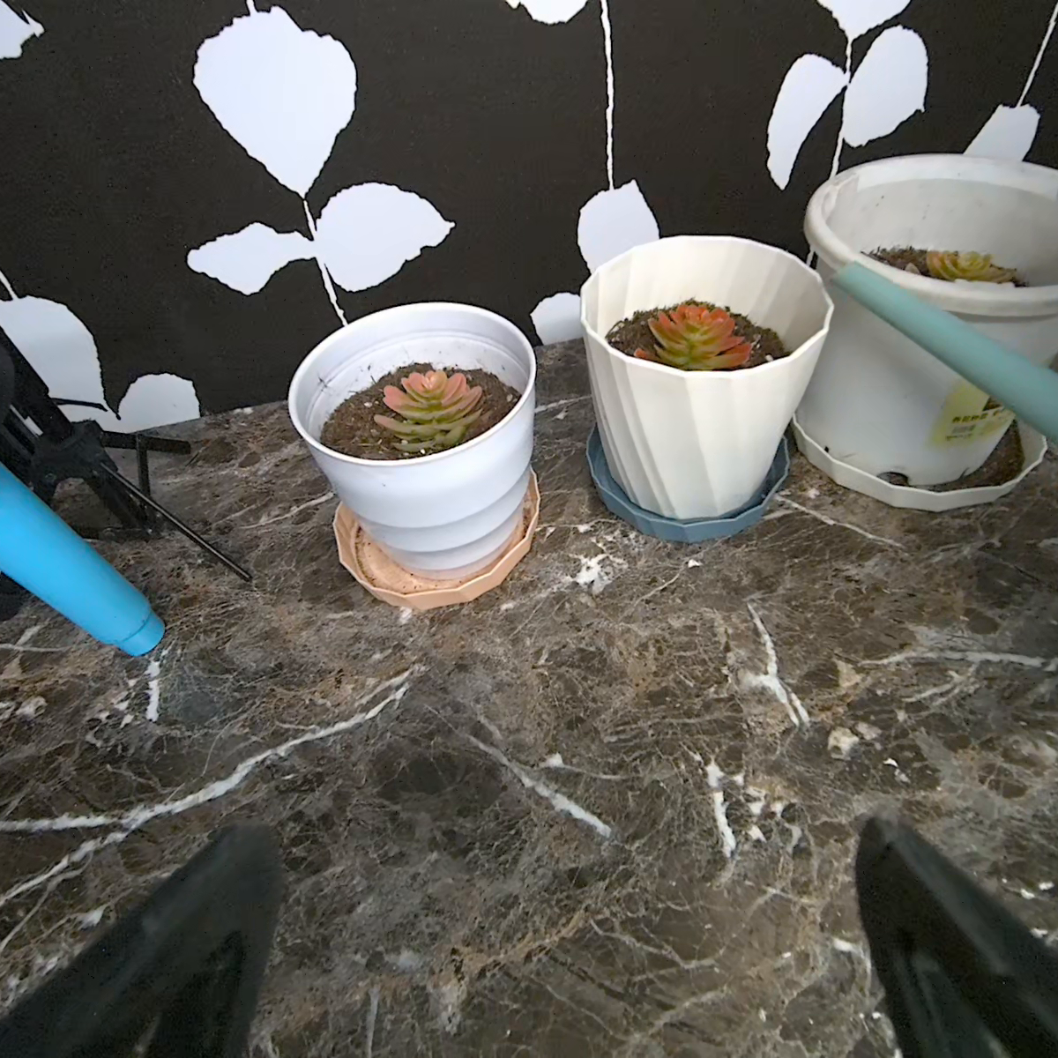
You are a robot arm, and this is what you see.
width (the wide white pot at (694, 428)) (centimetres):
11.7
